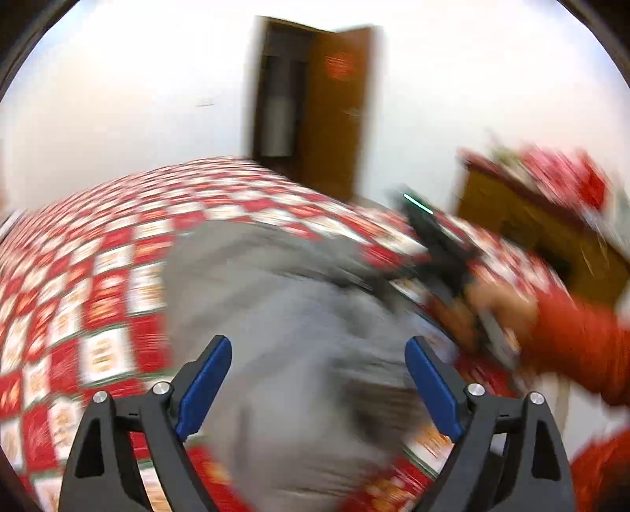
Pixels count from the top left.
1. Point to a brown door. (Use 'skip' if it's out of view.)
x=335, y=110
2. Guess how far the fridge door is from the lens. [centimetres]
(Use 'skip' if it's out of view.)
skip
